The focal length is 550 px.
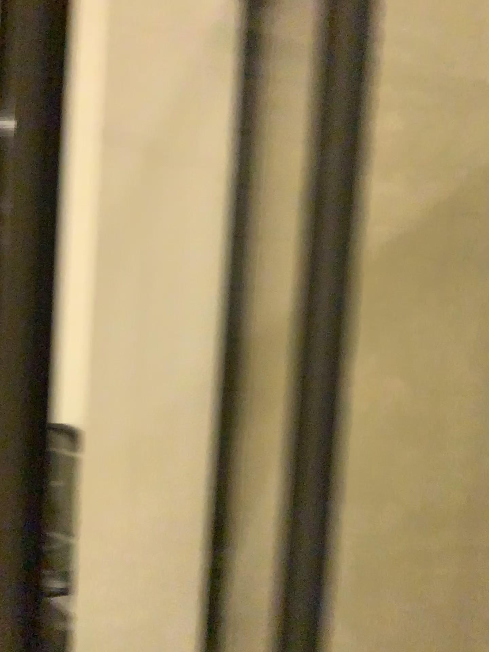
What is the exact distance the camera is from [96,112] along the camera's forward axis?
2.26 meters

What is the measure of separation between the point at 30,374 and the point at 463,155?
68 cm

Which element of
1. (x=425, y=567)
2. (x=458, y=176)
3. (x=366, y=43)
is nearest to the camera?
(x=366, y=43)

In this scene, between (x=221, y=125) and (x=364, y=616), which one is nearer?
(x=364, y=616)

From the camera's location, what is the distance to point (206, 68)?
1378mm

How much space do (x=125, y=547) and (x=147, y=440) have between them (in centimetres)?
36

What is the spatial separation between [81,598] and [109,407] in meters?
0.60

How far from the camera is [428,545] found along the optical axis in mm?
912

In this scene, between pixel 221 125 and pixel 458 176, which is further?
pixel 221 125

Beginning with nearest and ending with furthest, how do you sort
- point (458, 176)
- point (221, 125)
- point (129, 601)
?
point (458, 176), point (221, 125), point (129, 601)

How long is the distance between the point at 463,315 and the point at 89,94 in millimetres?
2013

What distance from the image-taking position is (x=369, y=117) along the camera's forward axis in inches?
28.4

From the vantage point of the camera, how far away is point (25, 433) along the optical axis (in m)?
0.72

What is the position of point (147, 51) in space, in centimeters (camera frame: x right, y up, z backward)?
(-27, 75, -150)

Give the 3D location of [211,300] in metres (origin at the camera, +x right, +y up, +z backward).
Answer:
(-0.08, 0.06, -1.34)

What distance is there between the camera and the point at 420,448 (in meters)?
0.86

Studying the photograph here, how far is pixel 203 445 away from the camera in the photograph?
53.3 inches

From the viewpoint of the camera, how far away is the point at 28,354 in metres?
0.71

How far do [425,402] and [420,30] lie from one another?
0.54 m

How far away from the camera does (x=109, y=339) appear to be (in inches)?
59.6

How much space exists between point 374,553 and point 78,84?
7.06 ft

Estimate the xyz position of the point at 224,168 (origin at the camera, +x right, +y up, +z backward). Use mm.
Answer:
(-52, 380, -1328)
